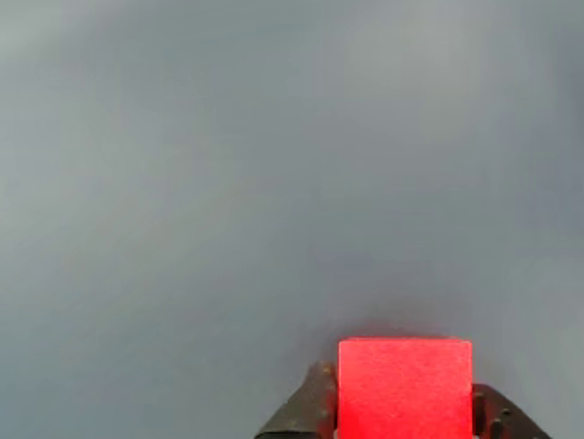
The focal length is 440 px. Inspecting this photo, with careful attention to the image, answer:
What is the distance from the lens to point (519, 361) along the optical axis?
0.146 meters

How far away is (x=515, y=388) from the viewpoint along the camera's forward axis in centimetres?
14.4

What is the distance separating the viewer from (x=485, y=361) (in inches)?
5.87

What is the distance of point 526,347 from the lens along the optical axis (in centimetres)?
14.7

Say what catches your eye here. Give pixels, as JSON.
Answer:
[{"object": "red cube", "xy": [402, 411]}, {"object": "grey table", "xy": [419, 66]}]
